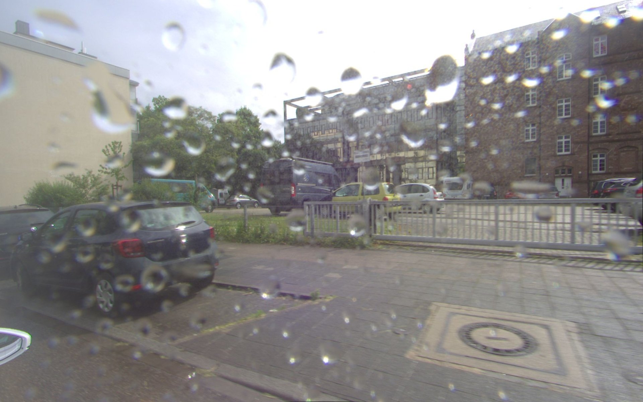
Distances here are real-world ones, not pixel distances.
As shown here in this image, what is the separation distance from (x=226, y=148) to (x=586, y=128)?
125 feet

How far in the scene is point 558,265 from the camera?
5.99m

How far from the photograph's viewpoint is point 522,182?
124 ft

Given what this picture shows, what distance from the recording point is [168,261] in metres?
4.53

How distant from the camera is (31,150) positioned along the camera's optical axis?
30.6 metres

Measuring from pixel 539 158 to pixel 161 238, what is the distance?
42384 mm

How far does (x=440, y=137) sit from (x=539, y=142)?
35.9 feet

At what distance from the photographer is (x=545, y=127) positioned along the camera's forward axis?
36.1 metres

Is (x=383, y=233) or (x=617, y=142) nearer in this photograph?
(x=383, y=233)

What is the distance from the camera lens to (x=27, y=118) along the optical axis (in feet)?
99.6

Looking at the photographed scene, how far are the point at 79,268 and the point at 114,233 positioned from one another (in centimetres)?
82

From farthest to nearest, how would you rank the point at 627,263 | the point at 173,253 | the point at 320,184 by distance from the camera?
the point at 320,184 → the point at 627,263 → the point at 173,253

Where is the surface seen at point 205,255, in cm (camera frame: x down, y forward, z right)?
(71, 502, -178)

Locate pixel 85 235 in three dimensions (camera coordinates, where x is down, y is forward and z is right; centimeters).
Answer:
(39, 465, -334)

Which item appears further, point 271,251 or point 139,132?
point 139,132

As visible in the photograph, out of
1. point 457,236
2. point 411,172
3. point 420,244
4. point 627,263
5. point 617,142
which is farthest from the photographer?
point 411,172

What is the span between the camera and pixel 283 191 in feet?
48.3

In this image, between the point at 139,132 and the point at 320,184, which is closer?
the point at 320,184

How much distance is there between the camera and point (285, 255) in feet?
25.5

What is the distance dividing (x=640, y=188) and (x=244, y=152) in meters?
44.0

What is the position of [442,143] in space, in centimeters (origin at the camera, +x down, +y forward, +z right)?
(-800, 4318, 1586)

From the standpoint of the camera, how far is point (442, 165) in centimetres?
4317

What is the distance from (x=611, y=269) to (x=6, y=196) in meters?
40.5
